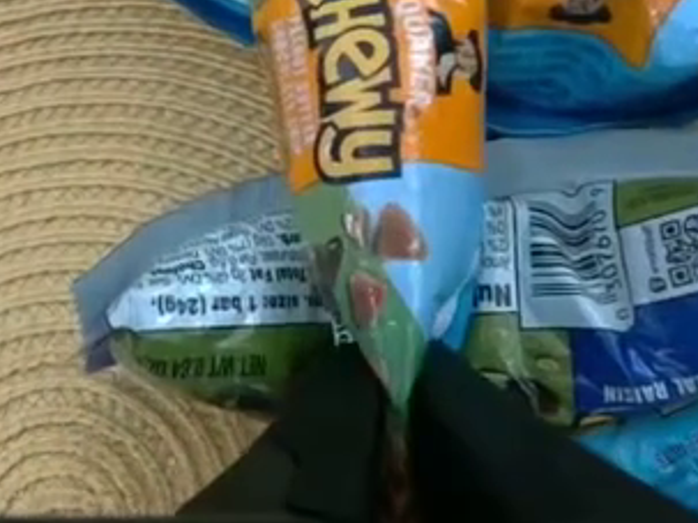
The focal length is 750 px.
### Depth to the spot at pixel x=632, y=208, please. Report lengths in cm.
11 cm

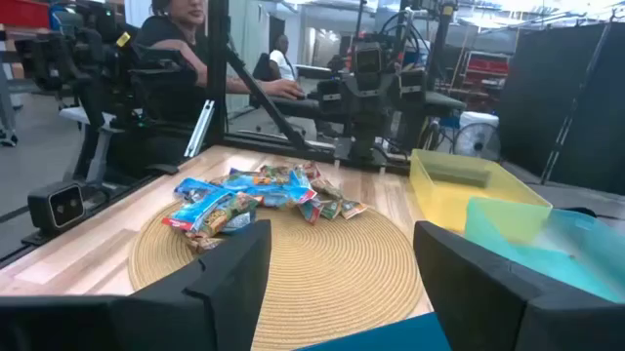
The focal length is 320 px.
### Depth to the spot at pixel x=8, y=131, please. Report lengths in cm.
244 cm

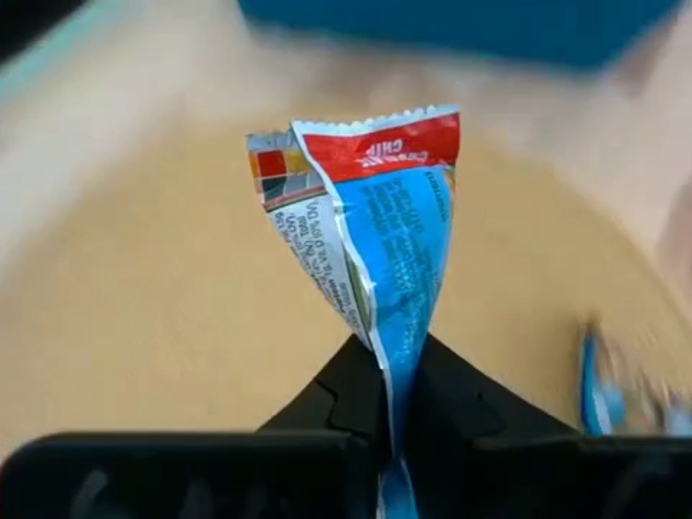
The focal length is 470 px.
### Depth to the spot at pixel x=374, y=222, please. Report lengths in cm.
9 cm

